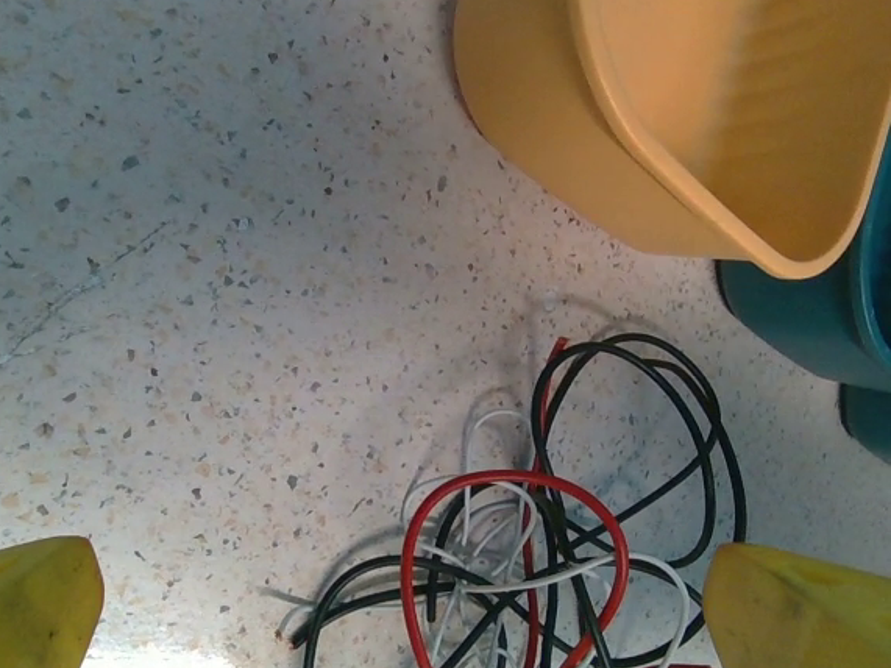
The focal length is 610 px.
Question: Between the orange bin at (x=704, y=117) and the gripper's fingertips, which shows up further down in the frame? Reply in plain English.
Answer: In the frame, the gripper's fingertips appear further down.

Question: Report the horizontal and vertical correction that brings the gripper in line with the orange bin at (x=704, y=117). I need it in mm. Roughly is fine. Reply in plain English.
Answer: In the wrist camera view, aligning the jaws with the orange bin at (x=704, y=117) takes a move of 130 mm to the right and 44 mm up.

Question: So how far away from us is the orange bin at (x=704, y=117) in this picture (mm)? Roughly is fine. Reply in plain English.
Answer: From the viewpoint of this photo, the orange bin at (x=704, y=117) is 260 mm away.

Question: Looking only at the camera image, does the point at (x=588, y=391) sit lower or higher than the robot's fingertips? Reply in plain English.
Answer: The point at (x=588, y=391) is higher in the camera image.

